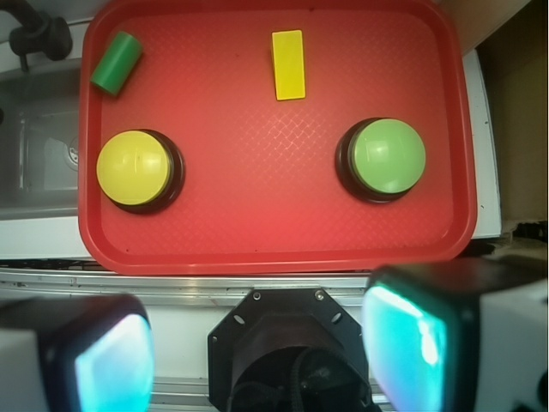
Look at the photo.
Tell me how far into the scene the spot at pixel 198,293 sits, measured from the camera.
30 cm
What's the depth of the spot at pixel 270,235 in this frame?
29 cm
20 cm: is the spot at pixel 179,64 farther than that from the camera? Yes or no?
yes
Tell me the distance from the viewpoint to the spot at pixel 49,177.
31 cm
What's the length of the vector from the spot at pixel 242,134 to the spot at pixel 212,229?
10 cm
